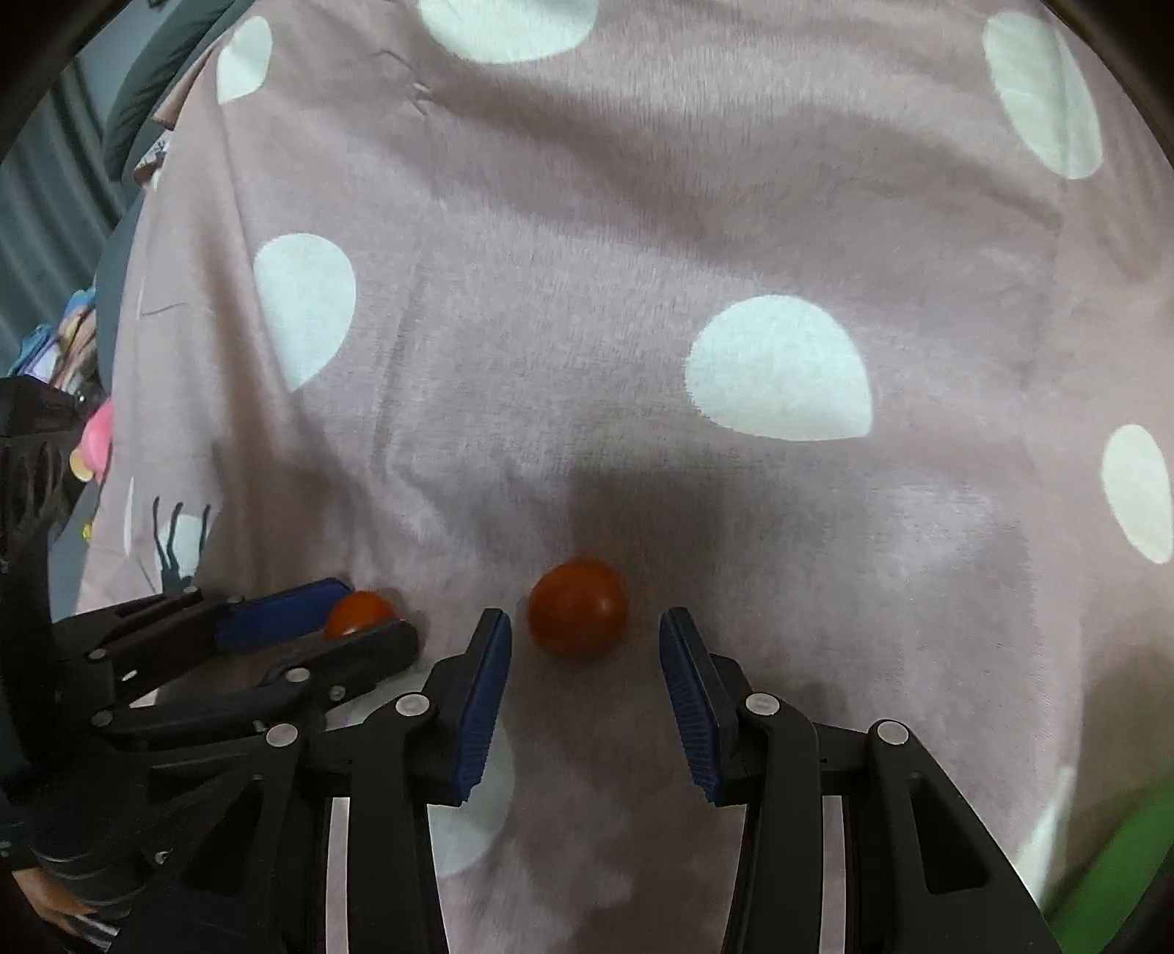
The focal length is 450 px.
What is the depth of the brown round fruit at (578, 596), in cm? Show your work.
True size: about 2.8 cm
Edges: (578, 558), (578, 658)
Size in pixels = 658 - 558 = 100 px
Depth = focal length * true size / size in pixels = 450 * 2.8 / 100 = 12.6 cm
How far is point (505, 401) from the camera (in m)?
0.15
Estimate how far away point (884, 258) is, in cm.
11.5
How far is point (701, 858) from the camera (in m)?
0.09
